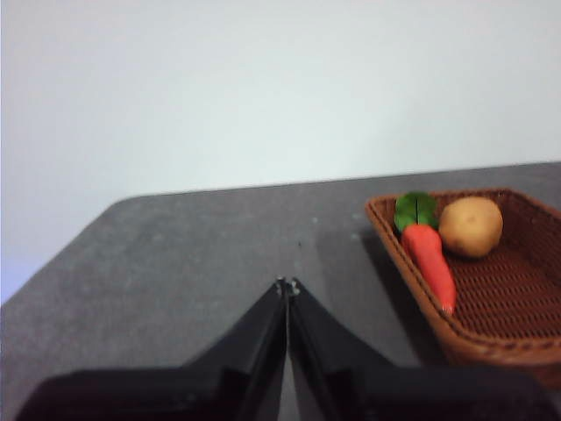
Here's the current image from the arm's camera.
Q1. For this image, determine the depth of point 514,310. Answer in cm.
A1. It's roughly 35.6 centimeters from the lens.

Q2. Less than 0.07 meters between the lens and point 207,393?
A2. Yep.

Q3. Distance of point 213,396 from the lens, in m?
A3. 0.053 meters or so.

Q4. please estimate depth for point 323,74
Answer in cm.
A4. Point 323,74 sits about 70.8 centimeters away.

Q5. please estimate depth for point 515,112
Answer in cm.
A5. Depth: 76.1 centimeters.

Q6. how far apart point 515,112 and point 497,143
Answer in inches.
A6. roughly 2.5 inches

